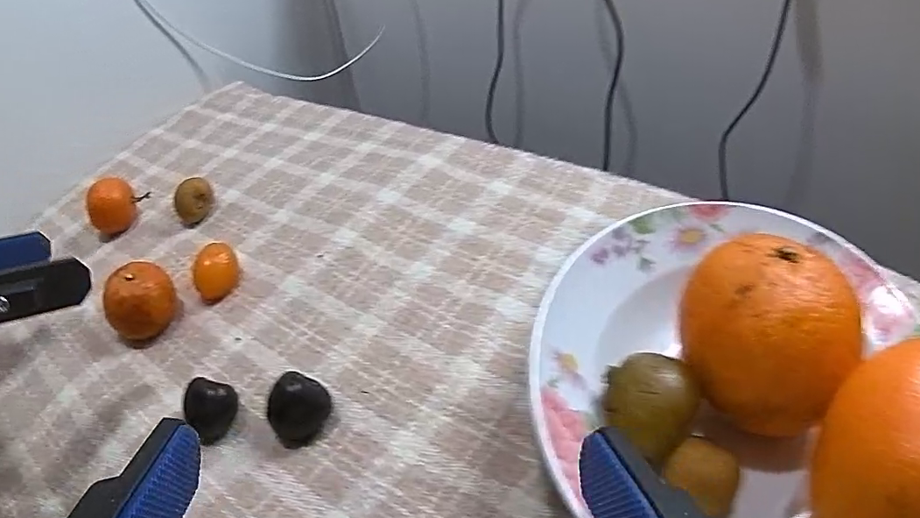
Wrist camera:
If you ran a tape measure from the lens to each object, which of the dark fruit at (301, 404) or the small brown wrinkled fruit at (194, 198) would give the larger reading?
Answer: The small brown wrinkled fruit.
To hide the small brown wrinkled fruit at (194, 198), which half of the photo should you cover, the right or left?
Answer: Left.
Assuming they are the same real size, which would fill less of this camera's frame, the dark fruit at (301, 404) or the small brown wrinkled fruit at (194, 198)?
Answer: The small brown wrinkled fruit.
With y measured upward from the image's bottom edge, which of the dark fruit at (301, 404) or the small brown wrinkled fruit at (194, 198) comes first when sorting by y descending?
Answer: The small brown wrinkled fruit.
